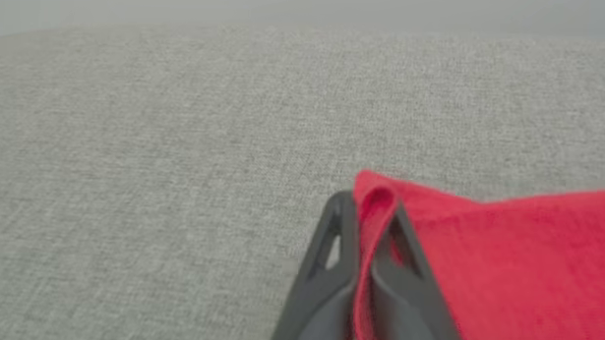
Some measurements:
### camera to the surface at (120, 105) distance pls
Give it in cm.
22.8

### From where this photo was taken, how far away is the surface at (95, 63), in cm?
26.6

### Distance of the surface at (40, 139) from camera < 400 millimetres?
yes

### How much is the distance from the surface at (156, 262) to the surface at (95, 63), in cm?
15.0

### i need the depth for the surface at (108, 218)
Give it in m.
0.175

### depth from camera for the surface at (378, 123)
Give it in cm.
19.2

